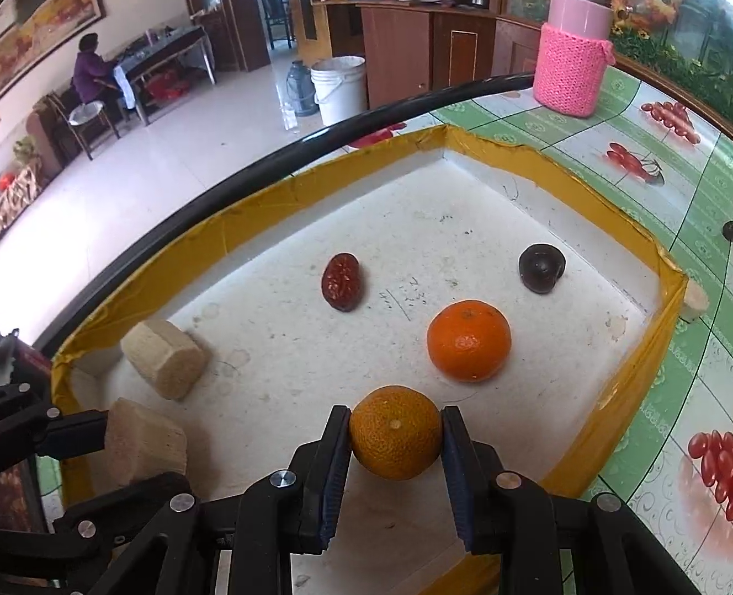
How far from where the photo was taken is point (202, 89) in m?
2.751

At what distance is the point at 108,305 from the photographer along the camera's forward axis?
0.142 metres

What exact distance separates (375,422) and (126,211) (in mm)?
2177

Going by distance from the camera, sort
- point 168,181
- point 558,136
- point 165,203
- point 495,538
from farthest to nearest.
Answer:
point 168,181
point 165,203
point 558,136
point 495,538

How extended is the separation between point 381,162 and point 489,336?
134 millimetres

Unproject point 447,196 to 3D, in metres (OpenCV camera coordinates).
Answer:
(0.051, -0.066, 0.208)

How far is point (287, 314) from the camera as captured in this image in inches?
6.69

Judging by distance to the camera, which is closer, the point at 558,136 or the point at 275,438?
the point at 275,438

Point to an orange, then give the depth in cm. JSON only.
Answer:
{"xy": [396, 438], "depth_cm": 9.6}

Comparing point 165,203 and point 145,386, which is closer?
point 145,386

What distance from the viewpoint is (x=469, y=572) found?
0.235 feet

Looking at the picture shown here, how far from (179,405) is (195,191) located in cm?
175.0

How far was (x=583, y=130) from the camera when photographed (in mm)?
269

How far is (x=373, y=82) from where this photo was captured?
143.5 cm

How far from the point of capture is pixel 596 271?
0.165 metres

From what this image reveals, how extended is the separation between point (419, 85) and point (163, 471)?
151.9 centimetres

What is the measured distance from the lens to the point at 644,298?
140mm

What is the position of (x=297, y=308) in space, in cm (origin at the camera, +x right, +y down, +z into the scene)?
(-3.5, 0.5, 17.1)
